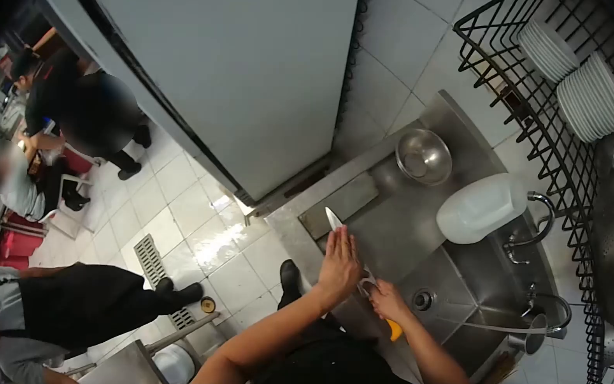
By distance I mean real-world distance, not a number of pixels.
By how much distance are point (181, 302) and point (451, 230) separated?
58.09 inches

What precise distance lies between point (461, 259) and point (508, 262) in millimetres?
282

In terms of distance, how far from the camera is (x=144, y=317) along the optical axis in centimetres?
104.3

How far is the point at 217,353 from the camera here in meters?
0.29

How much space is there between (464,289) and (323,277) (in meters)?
0.74

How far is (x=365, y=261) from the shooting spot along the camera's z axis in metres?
0.60

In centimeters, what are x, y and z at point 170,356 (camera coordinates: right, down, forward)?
(-52.3, 58.7, 62.0)

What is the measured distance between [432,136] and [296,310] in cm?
56.2

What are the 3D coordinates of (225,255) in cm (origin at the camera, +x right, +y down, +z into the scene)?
(-50.0, 37.9, 135.6)

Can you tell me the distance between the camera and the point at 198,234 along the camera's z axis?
142.4cm

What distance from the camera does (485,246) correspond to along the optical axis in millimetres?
630

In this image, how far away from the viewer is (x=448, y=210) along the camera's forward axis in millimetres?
548

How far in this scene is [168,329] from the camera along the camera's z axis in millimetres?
1171

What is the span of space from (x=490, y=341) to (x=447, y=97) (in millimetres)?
1054

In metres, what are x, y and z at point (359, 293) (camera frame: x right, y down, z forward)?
(0.126, 0.242, 0.530)

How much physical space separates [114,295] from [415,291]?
145.4 cm

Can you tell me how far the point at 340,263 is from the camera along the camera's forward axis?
485 mm

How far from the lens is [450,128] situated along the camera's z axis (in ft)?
1.93
